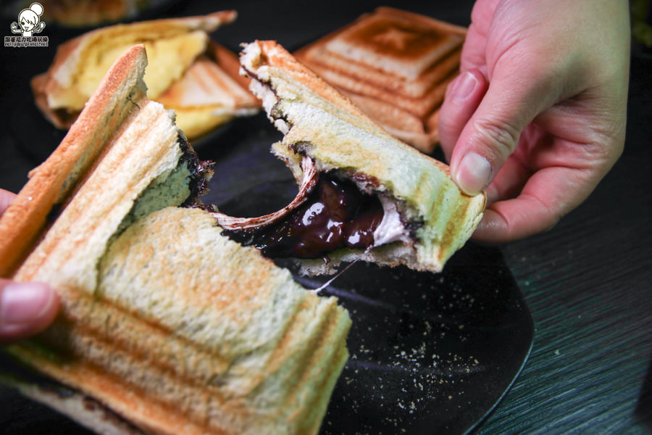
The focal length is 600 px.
Hey, how wide's the toasted sandwich half seen at [348, 180]?
Answer:
58 mm
Could you tell me how long the toasted sandwich half seen at [348, 180] is in the real world?
Answer:
101 mm
Can you estimate how far the toasted sandwich half seen at [348, 180] is from the hot pressed toast seen at [392, 69]?
Answer:
167 mm
Guess how far the toasted sandwich half seen at [348, 180] is from the lens.
Answer:
208 mm
